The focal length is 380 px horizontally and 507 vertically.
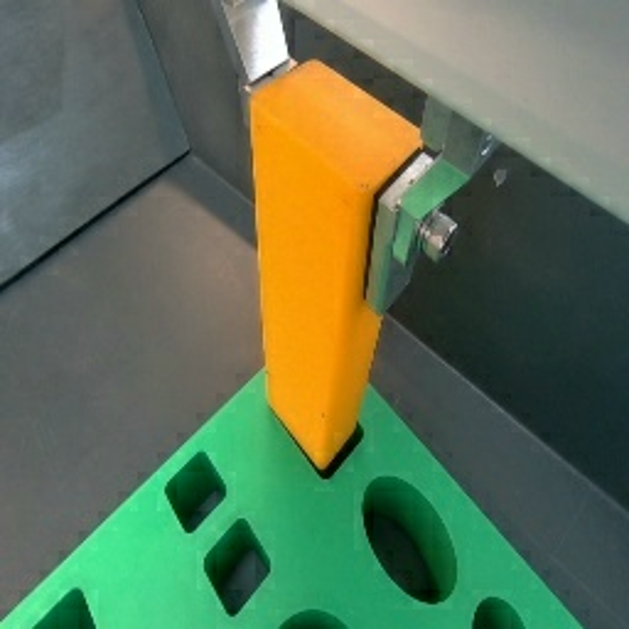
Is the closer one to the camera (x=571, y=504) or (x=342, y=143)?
(x=342, y=143)

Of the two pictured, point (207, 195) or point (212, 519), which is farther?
point (207, 195)

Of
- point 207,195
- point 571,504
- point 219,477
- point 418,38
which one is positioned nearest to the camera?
point 418,38

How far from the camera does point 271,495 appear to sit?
0.210 meters

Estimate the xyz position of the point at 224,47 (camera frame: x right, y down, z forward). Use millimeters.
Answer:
(-75, -181, 345)

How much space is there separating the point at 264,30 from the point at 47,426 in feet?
0.888

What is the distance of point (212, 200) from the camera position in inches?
15.76

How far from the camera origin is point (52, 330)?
12.56 inches

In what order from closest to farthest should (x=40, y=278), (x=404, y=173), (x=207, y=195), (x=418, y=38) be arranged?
(x=418, y=38) → (x=404, y=173) → (x=40, y=278) → (x=207, y=195)

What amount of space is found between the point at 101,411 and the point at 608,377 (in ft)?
1.141

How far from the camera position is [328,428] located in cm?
18.7

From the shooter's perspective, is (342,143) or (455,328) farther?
(455,328)

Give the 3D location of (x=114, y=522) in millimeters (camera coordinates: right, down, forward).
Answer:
(-103, 83, 202)

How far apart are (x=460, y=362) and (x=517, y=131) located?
25.3cm

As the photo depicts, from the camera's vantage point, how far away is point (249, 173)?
0.387 metres

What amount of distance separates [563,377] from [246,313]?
0.239 metres

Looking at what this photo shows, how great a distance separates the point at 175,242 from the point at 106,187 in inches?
3.55

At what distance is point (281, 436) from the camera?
0.227 meters

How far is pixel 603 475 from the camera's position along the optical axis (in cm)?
25.9

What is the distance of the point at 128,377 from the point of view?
299 mm

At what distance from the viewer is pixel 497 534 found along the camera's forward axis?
0.661ft

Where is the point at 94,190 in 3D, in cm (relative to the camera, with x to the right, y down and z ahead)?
(-21.4, -9.3, 38.2)

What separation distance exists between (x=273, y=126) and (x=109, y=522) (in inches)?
7.09
